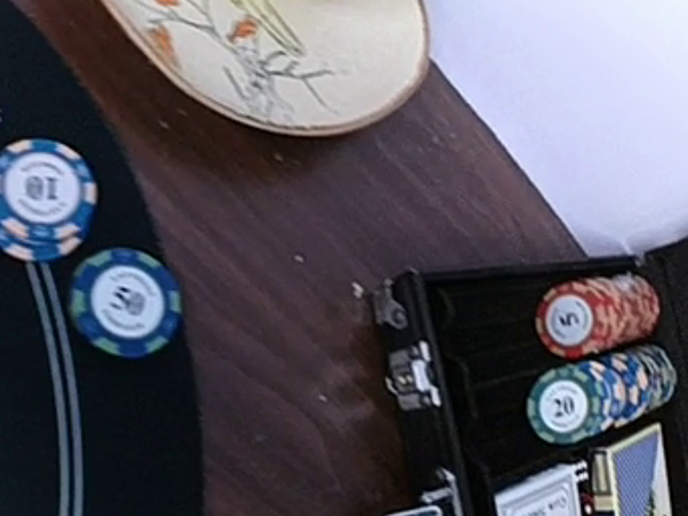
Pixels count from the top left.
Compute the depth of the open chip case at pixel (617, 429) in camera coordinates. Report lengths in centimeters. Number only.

36.2

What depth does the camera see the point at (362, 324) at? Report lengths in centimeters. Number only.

30.7

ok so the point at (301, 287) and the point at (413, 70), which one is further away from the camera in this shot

point at (413, 70)

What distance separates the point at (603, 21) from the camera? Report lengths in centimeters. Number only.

34.5

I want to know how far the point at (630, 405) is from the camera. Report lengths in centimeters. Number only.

34.9

